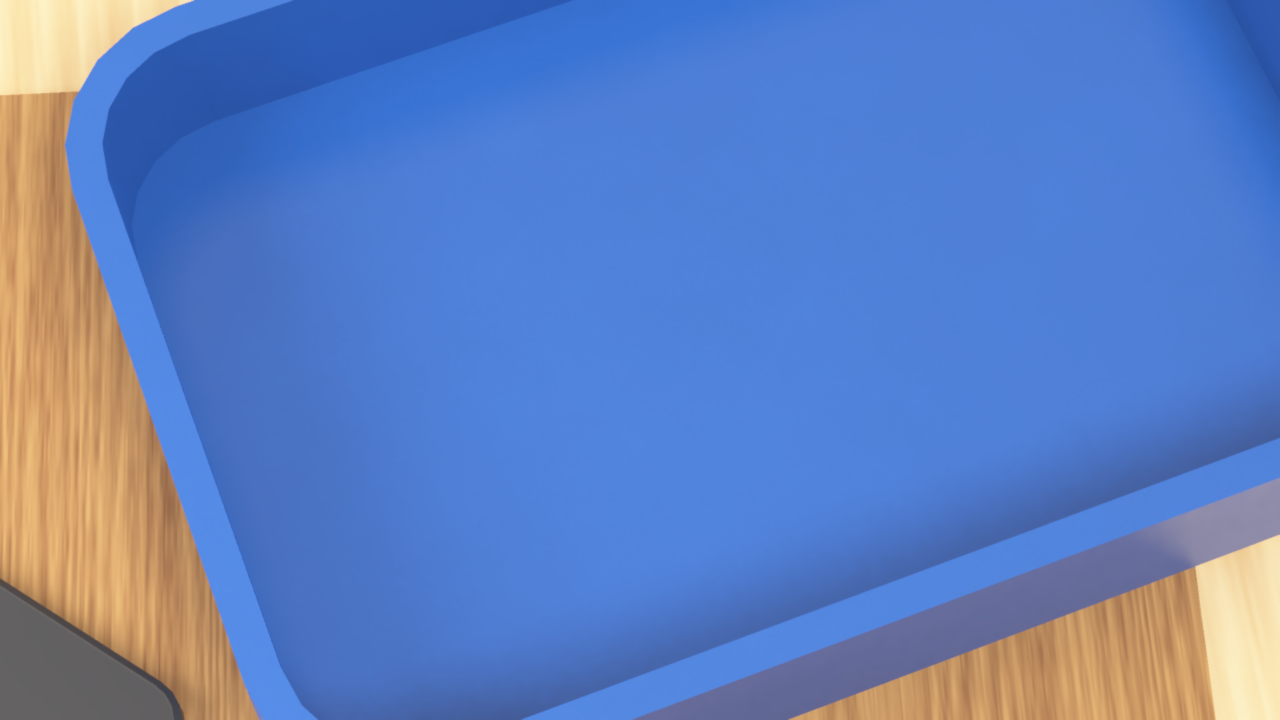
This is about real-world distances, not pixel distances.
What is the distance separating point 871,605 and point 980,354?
8.4cm

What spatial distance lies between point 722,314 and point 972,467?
63 millimetres

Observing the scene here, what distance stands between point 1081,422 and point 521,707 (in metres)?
0.133

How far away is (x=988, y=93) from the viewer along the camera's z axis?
673mm

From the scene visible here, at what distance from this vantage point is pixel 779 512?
2.082ft

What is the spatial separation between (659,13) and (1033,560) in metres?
0.165

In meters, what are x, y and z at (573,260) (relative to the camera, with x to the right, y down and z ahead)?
(-0.014, -0.021, 0.657)

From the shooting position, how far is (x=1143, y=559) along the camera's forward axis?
613 millimetres

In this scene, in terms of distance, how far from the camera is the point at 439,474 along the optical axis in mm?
638

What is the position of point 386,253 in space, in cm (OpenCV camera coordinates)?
(-5.5, -2.3, 65.8)

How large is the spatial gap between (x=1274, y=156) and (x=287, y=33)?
0.216 meters

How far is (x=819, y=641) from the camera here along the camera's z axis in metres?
0.583

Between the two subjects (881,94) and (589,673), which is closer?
(589,673)

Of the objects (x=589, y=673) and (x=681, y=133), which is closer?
(x=589, y=673)

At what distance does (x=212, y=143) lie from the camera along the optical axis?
669 millimetres

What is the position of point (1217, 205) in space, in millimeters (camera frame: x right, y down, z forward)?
(126, -34, 662)

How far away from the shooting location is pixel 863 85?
674 mm

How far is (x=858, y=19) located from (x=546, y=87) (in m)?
0.072

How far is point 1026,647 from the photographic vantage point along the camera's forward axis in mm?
626

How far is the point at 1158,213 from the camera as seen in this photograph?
0.662 metres
